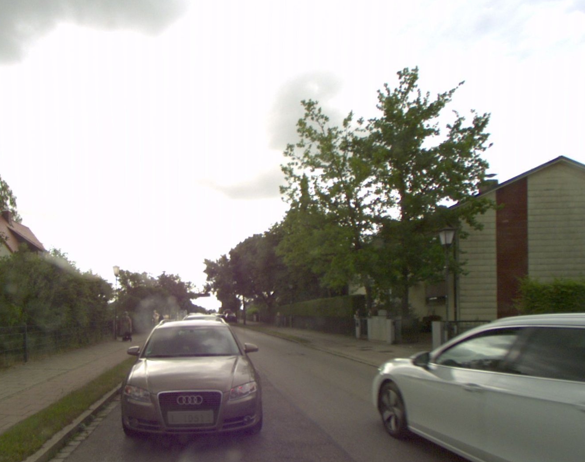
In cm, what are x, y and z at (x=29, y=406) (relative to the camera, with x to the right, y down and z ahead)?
(-439, 286, 560)

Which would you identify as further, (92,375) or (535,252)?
(535,252)

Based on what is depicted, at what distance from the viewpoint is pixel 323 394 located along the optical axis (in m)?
7.85

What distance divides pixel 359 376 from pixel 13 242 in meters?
27.0

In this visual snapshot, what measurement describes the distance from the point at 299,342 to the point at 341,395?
43.5 feet

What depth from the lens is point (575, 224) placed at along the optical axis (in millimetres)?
23795

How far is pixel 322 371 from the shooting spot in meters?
11.1

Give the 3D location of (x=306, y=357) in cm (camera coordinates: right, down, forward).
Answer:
(45, 452, 1440)

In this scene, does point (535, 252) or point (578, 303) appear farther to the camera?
point (535, 252)

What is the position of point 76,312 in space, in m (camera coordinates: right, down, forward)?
(-8.62, 3.07, 14.47)

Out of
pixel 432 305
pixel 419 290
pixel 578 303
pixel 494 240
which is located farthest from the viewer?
pixel 419 290

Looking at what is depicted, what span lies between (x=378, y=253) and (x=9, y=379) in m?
16.5

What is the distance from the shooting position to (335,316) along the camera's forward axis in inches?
1018

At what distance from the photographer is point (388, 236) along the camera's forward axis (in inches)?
914

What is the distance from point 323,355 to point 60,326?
9.85m

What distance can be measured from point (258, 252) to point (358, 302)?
35.0 meters

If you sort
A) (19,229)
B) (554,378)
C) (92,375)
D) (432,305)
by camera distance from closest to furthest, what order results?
1. (554,378)
2. (92,375)
3. (432,305)
4. (19,229)

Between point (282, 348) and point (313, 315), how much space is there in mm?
12670

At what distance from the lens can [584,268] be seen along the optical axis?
23.5m

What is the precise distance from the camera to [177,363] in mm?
6097

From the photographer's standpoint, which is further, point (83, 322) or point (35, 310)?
point (83, 322)

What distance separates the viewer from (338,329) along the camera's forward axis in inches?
984

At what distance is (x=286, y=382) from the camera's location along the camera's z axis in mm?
9197
